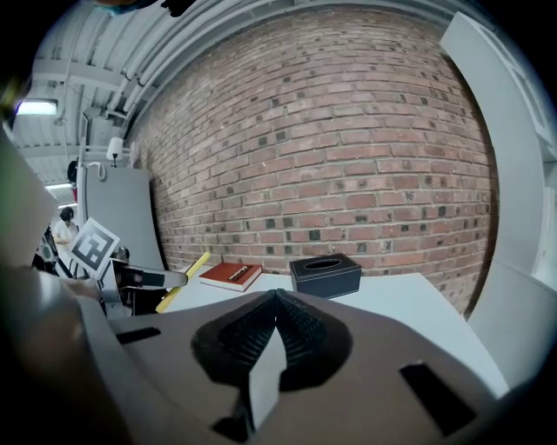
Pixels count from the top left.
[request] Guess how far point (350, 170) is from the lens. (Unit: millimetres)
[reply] The distance between the lens and point (350, 170) is 408 mm.
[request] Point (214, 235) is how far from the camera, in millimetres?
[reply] The camera is separated from point (214, 235) by 657 mm.
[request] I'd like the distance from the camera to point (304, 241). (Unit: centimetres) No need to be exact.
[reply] The camera sees point (304, 241) at a depth of 50 cm.
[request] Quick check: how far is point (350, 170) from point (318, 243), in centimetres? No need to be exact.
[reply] The segment joining point (350, 170) and point (318, 243) has a length of 29 cm.
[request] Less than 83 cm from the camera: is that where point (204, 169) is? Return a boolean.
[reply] true
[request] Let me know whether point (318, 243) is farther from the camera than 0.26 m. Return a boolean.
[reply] true
